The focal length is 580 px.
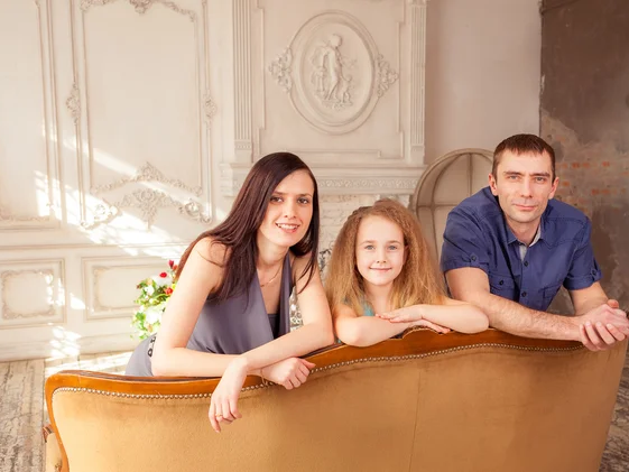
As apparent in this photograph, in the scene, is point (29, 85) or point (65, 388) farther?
point (29, 85)

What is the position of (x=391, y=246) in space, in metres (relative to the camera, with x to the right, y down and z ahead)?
(0.26, 0.03, 1.97)

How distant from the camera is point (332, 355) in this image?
4.71 feet

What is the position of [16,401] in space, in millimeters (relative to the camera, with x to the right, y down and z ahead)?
(-1944, 1082, 3820)

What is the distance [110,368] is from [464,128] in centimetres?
412

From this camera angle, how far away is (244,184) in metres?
1.85

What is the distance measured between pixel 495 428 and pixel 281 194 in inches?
36.6

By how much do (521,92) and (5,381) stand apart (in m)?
5.56

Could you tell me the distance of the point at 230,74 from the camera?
5134 mm

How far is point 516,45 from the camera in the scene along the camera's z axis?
6236 millimetres

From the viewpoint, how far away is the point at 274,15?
5155mm

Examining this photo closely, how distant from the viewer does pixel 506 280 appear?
7.86ft

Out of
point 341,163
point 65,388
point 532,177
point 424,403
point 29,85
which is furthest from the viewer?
point 341,163

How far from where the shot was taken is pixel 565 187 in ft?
19.8

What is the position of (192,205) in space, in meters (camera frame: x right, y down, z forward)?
(-1.08, -0.27, 5.17)

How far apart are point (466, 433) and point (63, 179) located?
4148 mm

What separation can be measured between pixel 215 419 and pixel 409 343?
1.73 ft

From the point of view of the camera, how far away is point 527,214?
2.25m

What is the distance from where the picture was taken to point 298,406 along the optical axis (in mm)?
1400

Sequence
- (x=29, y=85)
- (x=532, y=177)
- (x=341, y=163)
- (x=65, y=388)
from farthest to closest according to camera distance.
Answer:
(x=341, y=163) → (x=29, y=85) → (x=532, y=177) → (x=65, y=388)

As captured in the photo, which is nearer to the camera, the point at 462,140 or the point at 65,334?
the point at 65,334

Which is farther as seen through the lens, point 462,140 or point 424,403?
point 462,140

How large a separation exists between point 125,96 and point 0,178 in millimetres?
1175
